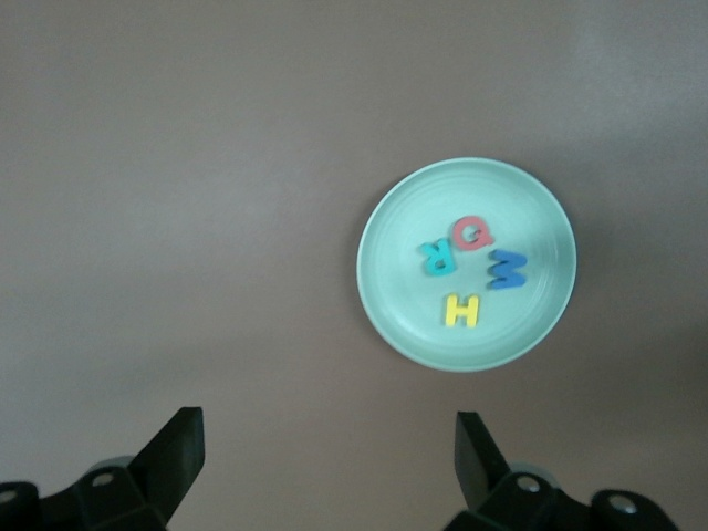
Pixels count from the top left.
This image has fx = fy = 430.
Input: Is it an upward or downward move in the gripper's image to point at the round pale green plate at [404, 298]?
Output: up
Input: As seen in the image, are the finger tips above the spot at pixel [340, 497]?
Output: yes
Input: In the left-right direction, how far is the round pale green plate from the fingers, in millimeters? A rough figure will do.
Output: 56 right
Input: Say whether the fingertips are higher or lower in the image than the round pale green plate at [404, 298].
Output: lower
